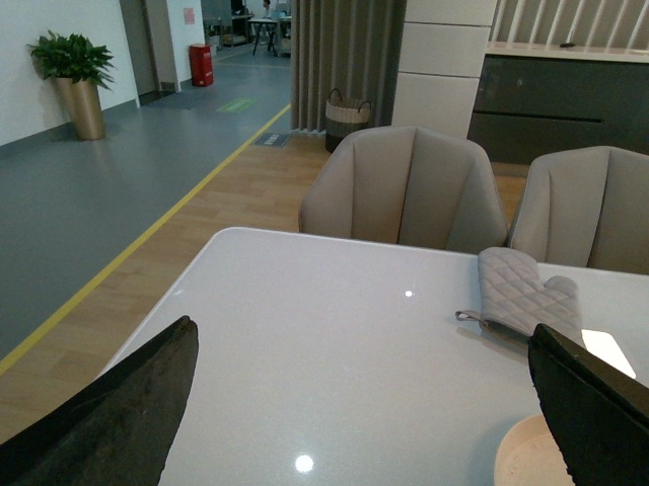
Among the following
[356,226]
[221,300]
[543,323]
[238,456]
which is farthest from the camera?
[356,226]

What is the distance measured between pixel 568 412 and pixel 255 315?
57.0 cm

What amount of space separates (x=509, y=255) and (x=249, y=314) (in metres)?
0.476

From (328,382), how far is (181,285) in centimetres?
32.5

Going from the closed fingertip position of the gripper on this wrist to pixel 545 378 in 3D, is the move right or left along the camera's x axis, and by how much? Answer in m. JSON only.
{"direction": "right", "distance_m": 0.041}

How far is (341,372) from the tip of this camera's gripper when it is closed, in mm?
449

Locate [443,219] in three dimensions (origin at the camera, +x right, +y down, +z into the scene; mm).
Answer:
(265, -64, 895)

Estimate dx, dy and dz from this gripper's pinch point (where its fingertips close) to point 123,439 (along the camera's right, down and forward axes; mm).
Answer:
(-44, 12, -32)

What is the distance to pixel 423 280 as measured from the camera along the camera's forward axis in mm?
714

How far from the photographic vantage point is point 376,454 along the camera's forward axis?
0.428 m

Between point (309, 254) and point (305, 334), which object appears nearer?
point (305, 334)

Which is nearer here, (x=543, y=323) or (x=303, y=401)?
(x=303, y=401)

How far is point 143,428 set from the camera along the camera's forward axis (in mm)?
76

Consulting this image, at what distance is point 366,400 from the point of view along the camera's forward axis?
490mm

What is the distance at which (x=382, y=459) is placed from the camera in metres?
0.424

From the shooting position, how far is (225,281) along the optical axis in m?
0.705

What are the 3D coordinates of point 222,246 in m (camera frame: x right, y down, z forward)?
(-0.202, -0.003, 0.811)

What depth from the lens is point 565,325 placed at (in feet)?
1.898

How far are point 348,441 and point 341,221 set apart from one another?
0.556 meters

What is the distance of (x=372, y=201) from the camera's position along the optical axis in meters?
0.910

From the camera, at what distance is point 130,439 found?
0.236 feet

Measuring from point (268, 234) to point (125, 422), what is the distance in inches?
31.41

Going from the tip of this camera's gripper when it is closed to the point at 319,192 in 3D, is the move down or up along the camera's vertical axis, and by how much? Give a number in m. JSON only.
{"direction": "up", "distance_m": 0.142}

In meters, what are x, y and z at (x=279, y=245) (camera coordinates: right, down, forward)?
(-0.090, -0.005, 0.823)

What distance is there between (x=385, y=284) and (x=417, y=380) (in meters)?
0.217

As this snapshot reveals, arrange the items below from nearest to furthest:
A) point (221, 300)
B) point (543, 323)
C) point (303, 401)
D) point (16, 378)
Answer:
point (303, 401), point (543, 323), point (221, 300), point (16, 378)
